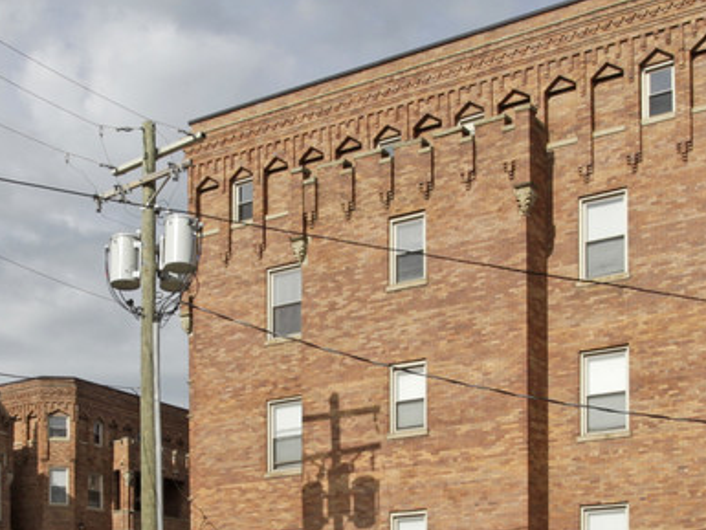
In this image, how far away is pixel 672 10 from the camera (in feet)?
104

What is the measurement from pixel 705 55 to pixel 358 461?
38.9 feet

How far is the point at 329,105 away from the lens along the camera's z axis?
119ft

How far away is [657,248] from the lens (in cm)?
3155

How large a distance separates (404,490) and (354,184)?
24.4 ft

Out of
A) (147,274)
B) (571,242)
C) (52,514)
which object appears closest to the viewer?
(147,274)

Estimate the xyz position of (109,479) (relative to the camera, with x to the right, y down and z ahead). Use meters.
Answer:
(-11.69, 10.29, 69.63)

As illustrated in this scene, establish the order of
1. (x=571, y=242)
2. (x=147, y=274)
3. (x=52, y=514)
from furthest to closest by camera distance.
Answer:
(x=52, y=514)
(x=571, y=242)
(x=147, y=274)

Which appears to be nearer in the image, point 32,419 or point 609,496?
point 609,496

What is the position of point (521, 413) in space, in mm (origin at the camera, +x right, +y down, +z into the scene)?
(3612, 3207, 31845)

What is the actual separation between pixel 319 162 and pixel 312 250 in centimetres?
215

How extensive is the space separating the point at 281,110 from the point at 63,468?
3516 cm

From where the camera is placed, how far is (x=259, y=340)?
36.7 m

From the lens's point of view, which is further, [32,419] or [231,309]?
[32,419]

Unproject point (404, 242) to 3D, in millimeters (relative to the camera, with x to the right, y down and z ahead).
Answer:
(1189, -502, 34849)

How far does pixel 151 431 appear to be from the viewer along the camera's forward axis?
26.9 m

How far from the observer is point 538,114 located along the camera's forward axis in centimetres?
3327

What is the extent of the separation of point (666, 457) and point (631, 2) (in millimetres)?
9696

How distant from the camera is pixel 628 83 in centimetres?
3229

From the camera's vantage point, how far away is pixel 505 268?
32729 mm

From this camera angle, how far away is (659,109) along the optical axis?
32.0 metres

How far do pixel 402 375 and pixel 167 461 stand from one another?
42.0 m
